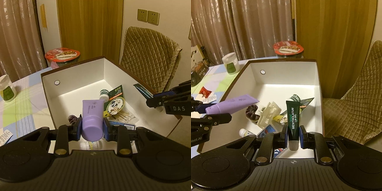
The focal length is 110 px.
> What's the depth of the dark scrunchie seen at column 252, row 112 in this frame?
~307 millimetres.
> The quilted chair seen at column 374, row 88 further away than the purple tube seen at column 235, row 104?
Yes.
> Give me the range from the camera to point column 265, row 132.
~256 millimetres.
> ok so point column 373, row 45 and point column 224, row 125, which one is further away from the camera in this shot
Point column 373, row 45.
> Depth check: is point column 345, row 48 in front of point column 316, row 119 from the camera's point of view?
No.
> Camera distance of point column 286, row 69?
~382 millimetres.
